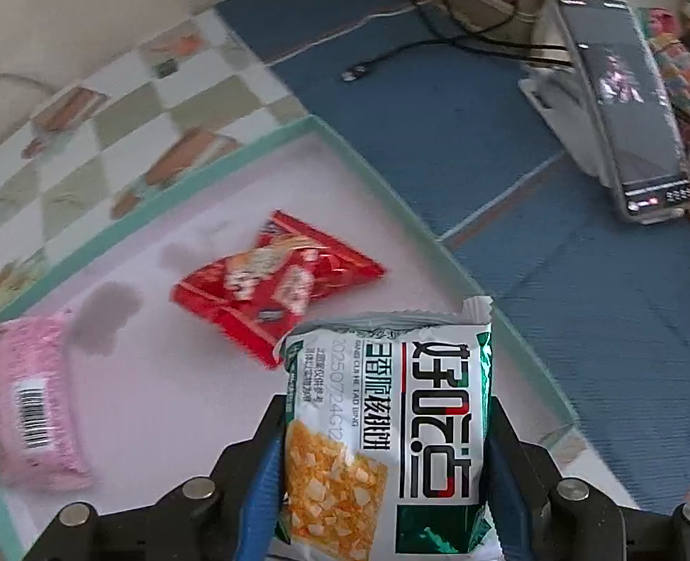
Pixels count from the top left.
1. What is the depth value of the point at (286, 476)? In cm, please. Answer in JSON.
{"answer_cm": 9.6}
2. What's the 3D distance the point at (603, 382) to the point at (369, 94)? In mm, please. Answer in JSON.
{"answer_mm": 256}
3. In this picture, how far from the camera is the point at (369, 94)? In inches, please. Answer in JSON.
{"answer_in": 12.2}
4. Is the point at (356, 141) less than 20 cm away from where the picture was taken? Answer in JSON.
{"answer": false}
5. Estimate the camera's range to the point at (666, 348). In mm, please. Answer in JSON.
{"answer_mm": 204}
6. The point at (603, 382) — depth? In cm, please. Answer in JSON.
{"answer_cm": 20.1}
